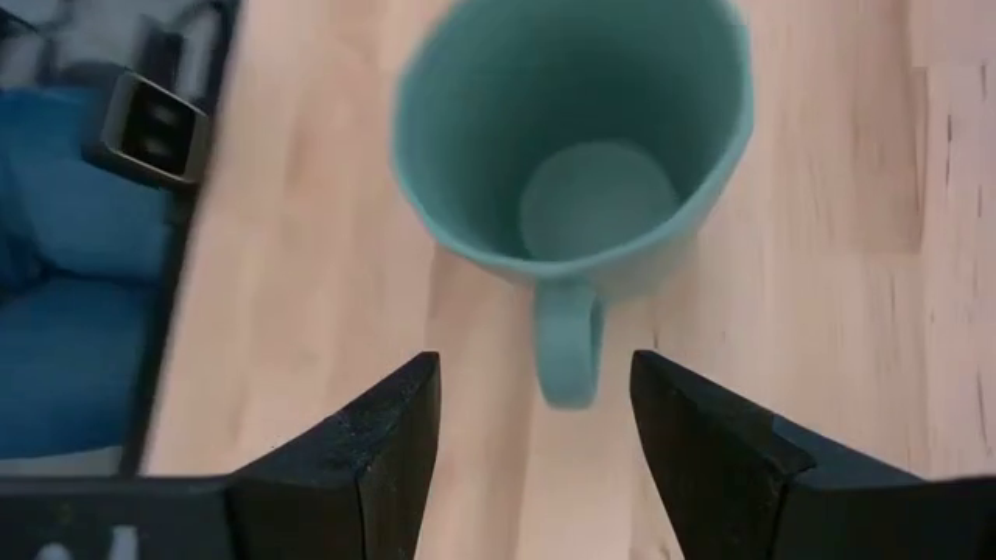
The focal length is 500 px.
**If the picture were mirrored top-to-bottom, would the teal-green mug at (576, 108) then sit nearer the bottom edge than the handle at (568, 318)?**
Yes.

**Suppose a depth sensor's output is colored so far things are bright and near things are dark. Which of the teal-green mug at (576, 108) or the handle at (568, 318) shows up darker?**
The handle.

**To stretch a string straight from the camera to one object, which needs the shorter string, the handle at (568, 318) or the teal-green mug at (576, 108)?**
The handle.

